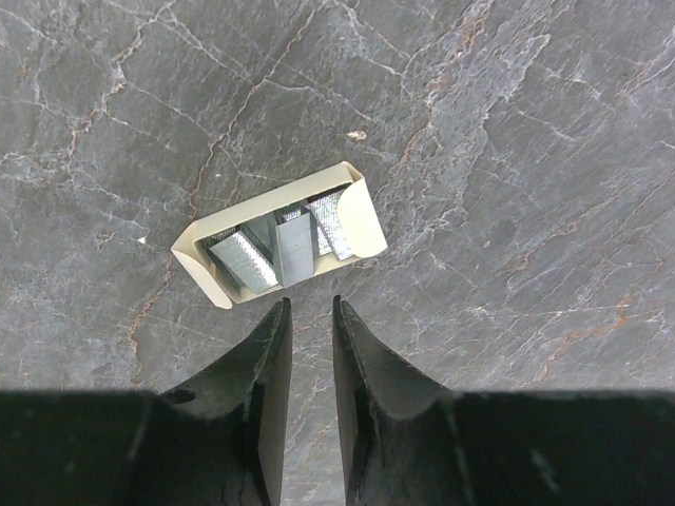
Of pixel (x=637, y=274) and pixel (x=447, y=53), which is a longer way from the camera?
pixel (x=637, y=274)
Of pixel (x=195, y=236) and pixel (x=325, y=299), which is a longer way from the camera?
pixel (x=325, y=299)
